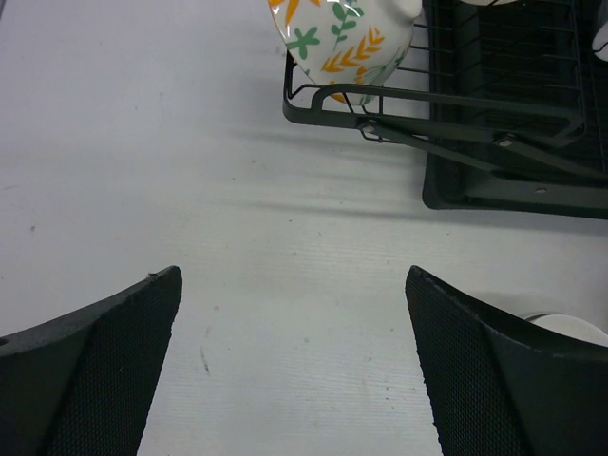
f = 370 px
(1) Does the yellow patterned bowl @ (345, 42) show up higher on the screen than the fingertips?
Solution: yes
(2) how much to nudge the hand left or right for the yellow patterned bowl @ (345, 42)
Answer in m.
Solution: 0.030 m right
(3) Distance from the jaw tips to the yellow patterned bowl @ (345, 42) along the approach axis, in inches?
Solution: 5.8 in
